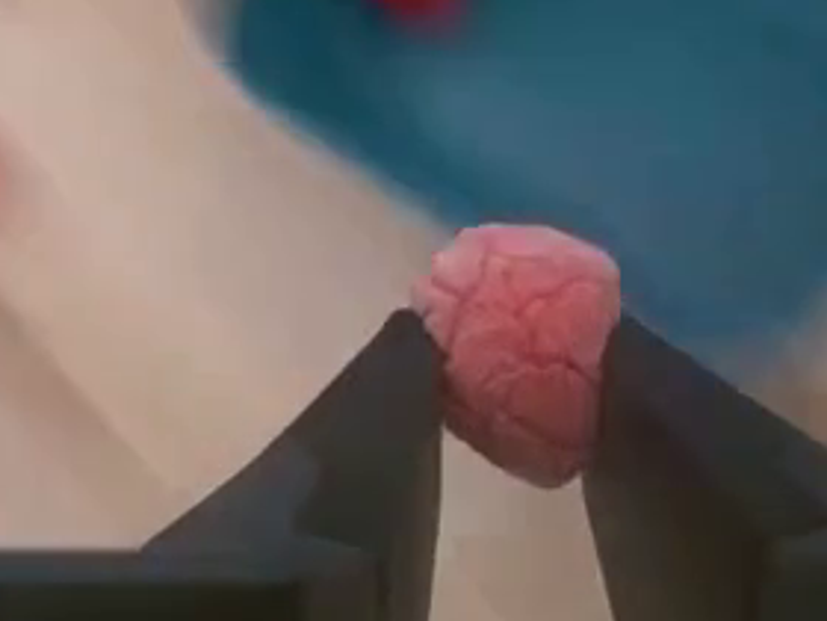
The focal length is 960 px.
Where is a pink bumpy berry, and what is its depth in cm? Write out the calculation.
Location: (521, 347)
Edges: (487, 458), (532, 226)
Span in the image = sqrt((532 - 487)^2 + (458 - 226)^2) = 236 px
Real span ≈ 2.6 cm
Depth = focal length * real span / span in the image = 960 * 2.6 / 236 = 10.6 cm
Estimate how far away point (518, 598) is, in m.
0.24
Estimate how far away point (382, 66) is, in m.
0.27
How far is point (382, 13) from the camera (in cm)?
26.2
